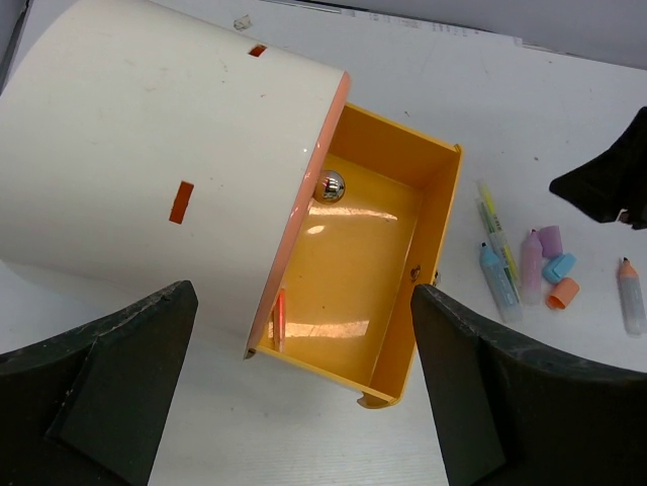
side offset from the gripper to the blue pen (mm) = 242 right
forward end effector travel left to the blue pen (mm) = 171
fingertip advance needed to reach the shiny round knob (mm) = 112
